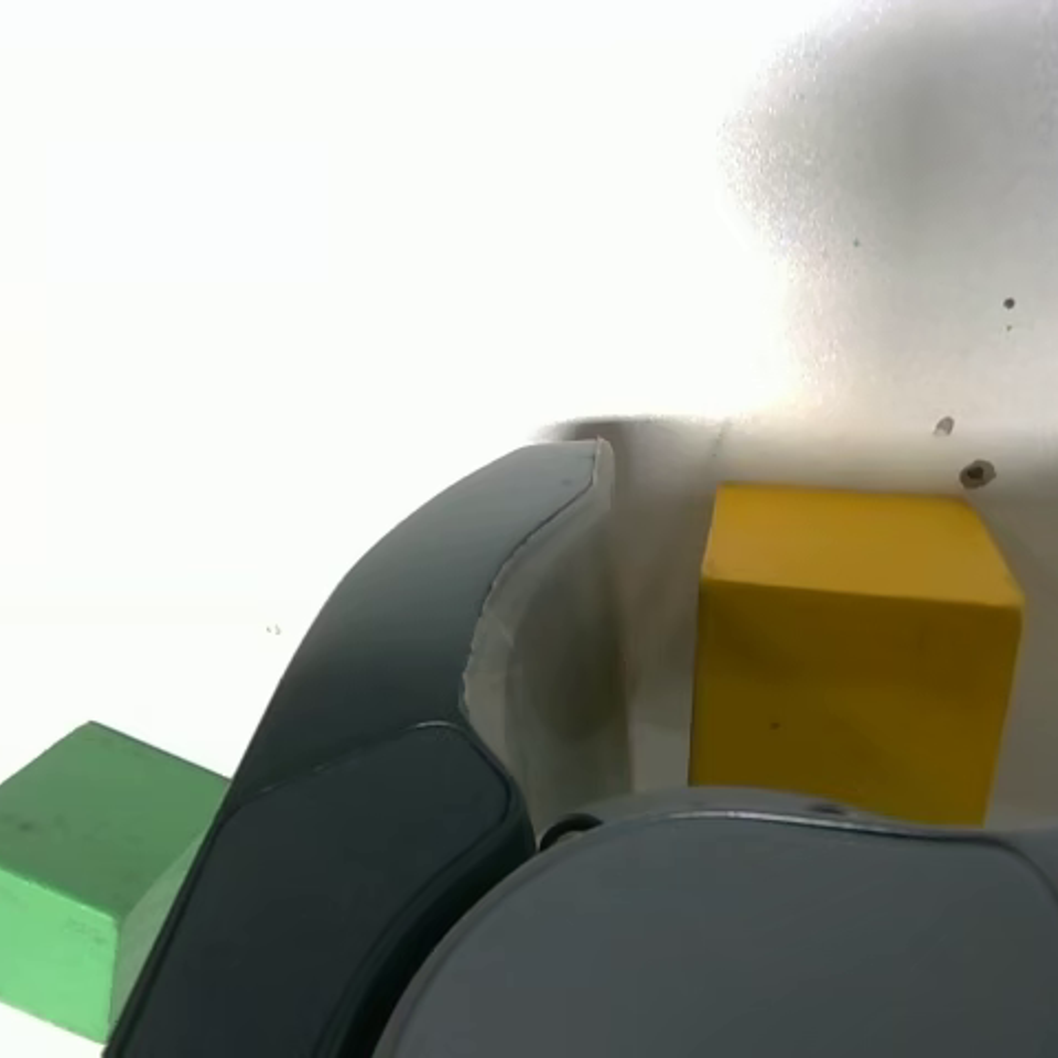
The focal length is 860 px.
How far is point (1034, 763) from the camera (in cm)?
15.1
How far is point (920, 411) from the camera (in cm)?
13.4
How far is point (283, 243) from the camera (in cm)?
14.5
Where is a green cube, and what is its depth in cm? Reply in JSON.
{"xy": [54, 880], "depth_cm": 16.0}
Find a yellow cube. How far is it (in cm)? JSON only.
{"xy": [858, 611], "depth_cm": 10.8}
